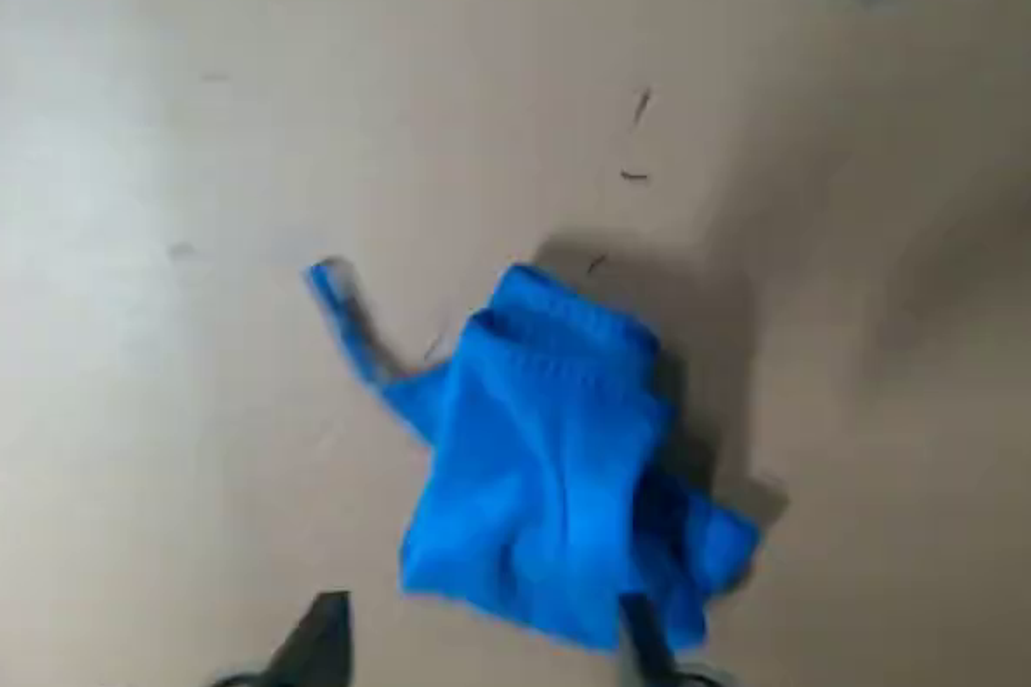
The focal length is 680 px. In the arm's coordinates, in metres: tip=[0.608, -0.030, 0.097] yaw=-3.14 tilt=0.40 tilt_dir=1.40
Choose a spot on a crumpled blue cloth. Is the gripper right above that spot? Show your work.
Crumpled blue cloth: at (558, 473)
Where the gripper would land: (510, 465)
Error right in the image ≈ 0.015 m
Error up in the image ≈ 0.002 m
Image right, in the arm's axes = (cos(yaw), sin(yaw)) = (cos(-3.14), sin(-3.14)) = (-1.000, -0.002)
Image up, in the arm's axes = (-sin(yaw), cos(yaw)) = (0.002, -1.000)
Move = error right × image right + error up × image up = 0.015 × (-1.000, -0.002) + 0.002 × (0.002, -1.000) = (-0.015, -0.002) m
Target = tip + move = (0.608, -0.030) + (-0.015, -0.002) = (0.593, -0.032) m
Length of the move = √((-0.015)² + (-0.002)²) = 0.015 m
Lined up (within 0.02 m)? 0.015 < 0.02, so yes
